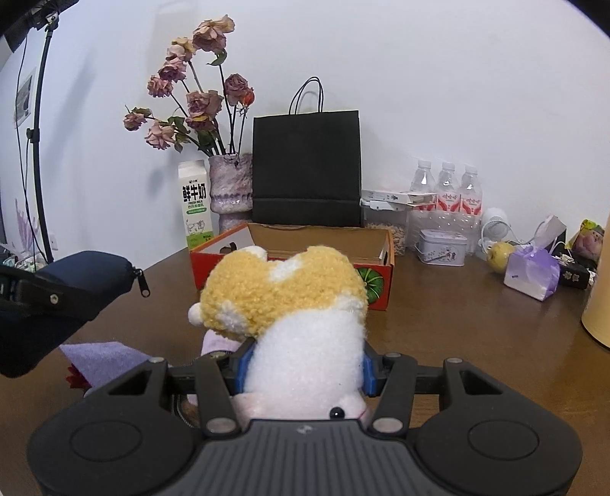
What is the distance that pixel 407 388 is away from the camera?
7.2 cm

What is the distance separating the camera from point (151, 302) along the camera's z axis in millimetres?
429

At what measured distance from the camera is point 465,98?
526 mm

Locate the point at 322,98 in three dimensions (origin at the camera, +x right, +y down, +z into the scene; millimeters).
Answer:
(41, -446, 616)

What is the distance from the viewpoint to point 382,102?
1.934 ft

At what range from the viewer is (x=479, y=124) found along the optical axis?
0.541 metres

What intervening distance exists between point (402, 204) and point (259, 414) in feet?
1.840

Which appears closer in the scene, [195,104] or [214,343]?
[214,343]

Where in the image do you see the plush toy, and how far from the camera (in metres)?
(290, 301), 0.124 metres

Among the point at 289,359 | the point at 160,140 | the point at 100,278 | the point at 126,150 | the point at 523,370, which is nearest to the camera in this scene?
the point at 289,359

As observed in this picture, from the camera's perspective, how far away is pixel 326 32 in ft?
1.770

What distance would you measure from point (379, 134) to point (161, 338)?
0.641 metres

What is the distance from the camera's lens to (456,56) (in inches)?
18.99

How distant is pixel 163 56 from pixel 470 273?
1.106 metres

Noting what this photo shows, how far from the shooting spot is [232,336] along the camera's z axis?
14.7 centimetres

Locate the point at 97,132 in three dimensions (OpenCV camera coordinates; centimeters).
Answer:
(-84.3, -57.5, 80.3)

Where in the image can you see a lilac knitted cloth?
[103,361]

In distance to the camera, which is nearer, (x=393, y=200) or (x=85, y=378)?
(x=85, y=378)

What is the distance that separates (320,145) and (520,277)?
1.614ft
